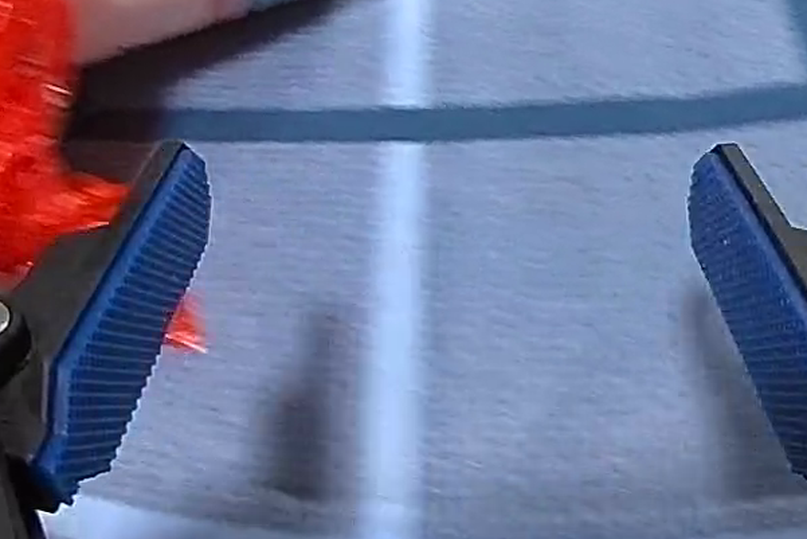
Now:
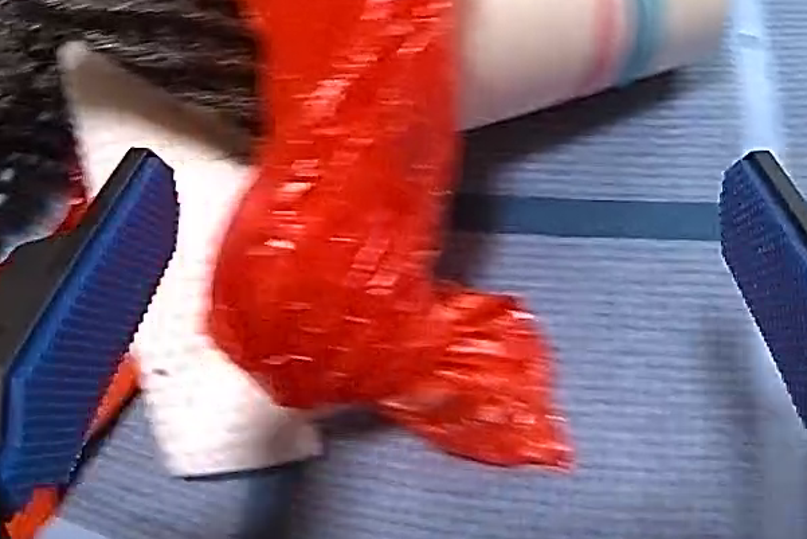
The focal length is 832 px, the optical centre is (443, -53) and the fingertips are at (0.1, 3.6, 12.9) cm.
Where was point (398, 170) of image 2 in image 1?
[3, 61]
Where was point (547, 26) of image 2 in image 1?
out of view
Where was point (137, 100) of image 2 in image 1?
out of view
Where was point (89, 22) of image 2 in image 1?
out of view
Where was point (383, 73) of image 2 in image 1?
out of view
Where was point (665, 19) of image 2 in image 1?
out of view
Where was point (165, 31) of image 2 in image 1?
out of view
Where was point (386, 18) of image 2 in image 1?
out of view
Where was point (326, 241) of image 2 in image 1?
out of view
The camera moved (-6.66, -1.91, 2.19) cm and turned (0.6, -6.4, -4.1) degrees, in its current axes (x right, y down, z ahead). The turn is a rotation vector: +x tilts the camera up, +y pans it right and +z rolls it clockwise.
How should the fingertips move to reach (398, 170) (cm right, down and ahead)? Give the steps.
Same point in image 1: (3, 61)
Lens distortion: too large to triangulate
Depth by eye ≈ 13.9 cm
Right of the camera = (x - centre x) · depth / focal length = (398 - 443) · 13.9 / 832 = -0.8 cm
Down from the camera = (y - centre y) · depth / focal length = (170 - (-53)) · 13.9 / 832 = 3.7 cm
Offset = (right, down, depth) - fingertips = (-0.8, 3.7, 13.9) - (0.1, 3.6, 12.9) = (-0.9, 0.1, 1.0) cm
Is that point where the fingertips would close? maybe
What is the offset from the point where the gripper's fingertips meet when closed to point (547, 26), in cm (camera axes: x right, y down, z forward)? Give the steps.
Same point in image 1: out of view, so can't triangulate
Depth by eye ≈ 17.4 cm
Right of the camera = (x - centre x) · depth / focal length = (547 - 443) · 17.4 / 832 = 2.2 cm
Down from the camera = (y - centre y) · depth / focal length = (26 - (-53)) · 17.4 / 832 = 1.7 cm
Offset = (right, down, depth) - fingertips = (2.2, 1.7, 17.4) - (0.1, 3.6, 12.9) = (2.1, -1.9, 4.5) cm
Is that point where the fingertips would close? no
